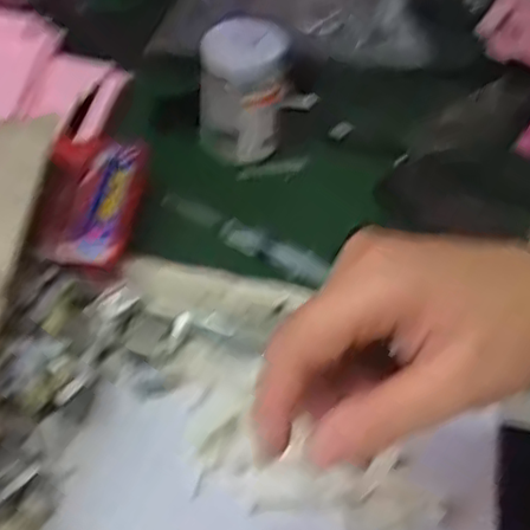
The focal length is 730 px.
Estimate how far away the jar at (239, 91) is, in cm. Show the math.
Endpoints: (244, 16), (244, 165)
Physical size ≈ 12.2 cm
Size in the image = 165 − 16 = 149 px
Depth = focal length × physical size / size in the image = 730 × 12.2 / 149 = 59.8 cm
